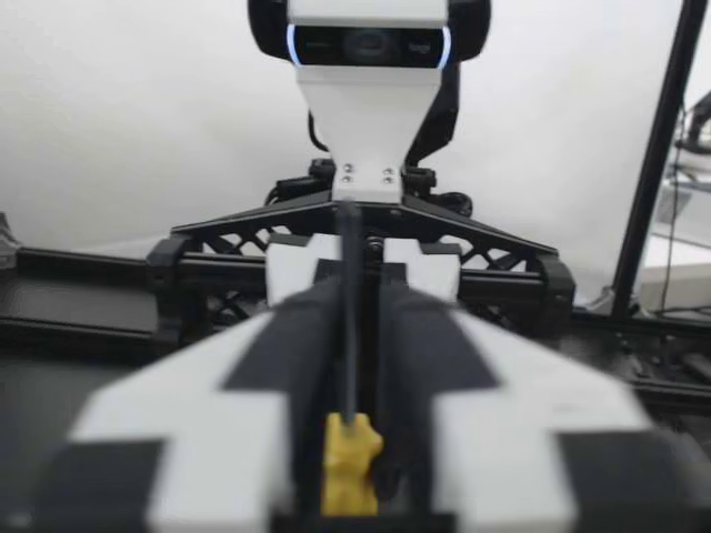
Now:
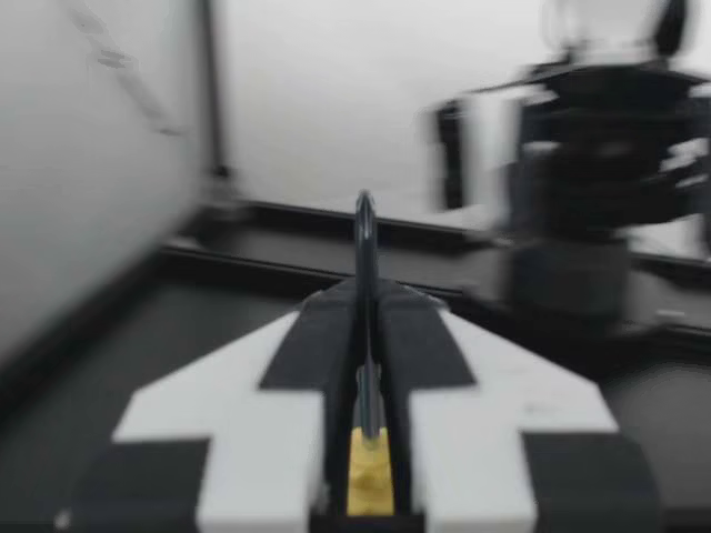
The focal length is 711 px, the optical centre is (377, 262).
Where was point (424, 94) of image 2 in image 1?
[213, 134]
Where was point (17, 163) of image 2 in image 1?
out of view
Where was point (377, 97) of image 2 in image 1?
[161, 136]
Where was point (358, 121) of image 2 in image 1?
[142, 161]
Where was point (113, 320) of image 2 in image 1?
out of view
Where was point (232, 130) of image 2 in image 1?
out of view
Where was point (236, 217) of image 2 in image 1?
[2, 266]
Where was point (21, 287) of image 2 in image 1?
out of view
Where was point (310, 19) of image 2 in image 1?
[83, 52]
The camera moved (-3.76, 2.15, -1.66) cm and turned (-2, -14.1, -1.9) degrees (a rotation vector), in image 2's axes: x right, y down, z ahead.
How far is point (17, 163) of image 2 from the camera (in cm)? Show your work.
In image 1: out of view, so can't triangulate
Depth by eye ≈ 57.0 cm
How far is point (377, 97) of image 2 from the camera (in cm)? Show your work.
In image 1: (161, 136)
Lens distortion: small
Without the rotation = (161, 136) rotated by (2, 14.1, 1.9) degrees = (346, 112)
Parallax in x = 346 - 377 = -31 px
Pixels from centre = 346 - 377 = -31 px
Depth = (focal length * move right - pixels from centre * move ahead) / parallax = (711 * (-3.76) - (-31) * (-1.66)) / (-31) = (-2673.36 - 51.46) / (-31) = -2724.82 / (-31) = 87.9 cm
